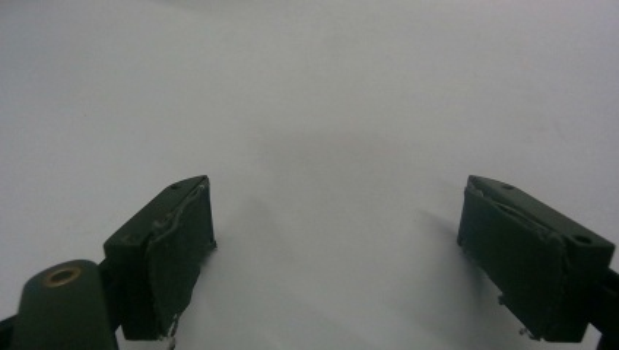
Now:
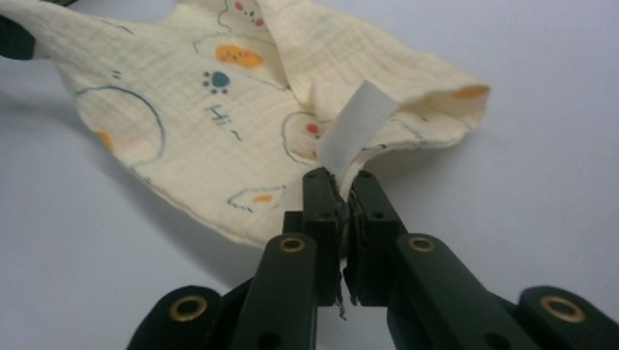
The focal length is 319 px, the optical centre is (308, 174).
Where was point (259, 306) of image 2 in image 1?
on the gripper
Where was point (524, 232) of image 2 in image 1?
out of view
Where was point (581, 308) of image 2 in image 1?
on the gripper
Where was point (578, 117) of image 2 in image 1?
out of view
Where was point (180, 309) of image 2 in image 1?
on the gripper
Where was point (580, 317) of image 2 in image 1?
on the gripper
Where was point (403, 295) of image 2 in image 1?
on the gripper
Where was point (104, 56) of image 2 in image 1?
out of view
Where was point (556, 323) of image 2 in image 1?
on the gripper
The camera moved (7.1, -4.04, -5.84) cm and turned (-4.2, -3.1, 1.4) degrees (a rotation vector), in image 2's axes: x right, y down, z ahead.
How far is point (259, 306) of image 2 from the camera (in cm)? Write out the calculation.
In image 1: it moves with the camera, so can't triangulate
Estimated depth ≈ 5.5 cm
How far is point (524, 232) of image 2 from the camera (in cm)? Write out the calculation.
In image 1: out of view, so can't triangulate
Estimated depth ≈ 16.5 cm
